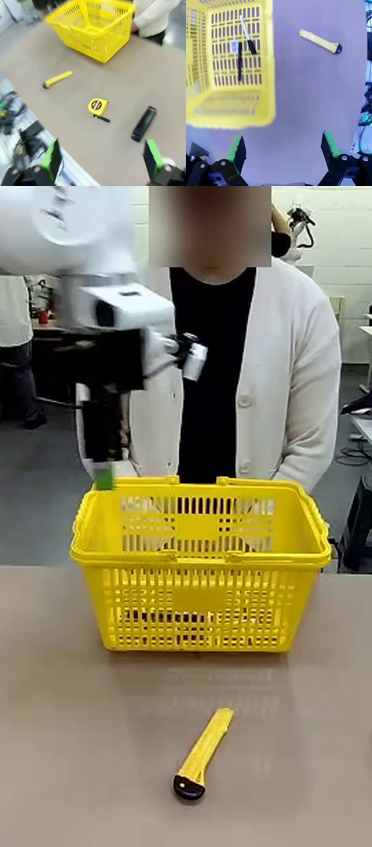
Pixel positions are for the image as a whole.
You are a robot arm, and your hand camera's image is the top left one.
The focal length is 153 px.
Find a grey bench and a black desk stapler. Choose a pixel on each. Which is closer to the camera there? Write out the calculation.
Grey bench: at (168, 83), depth: about 54.1 cm
Black desk stapler: at (143, 123), depth: about 44.4 cm
Comparison: 44.4 < 54.1
Answer: black desk stapler
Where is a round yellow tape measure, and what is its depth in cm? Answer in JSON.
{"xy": [97, 106], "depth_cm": 53.0}
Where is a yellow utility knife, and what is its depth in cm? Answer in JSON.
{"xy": [57, 79], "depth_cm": 64.9}
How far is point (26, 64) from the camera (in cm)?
77.7
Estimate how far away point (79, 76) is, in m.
0.644
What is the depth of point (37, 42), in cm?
87.5
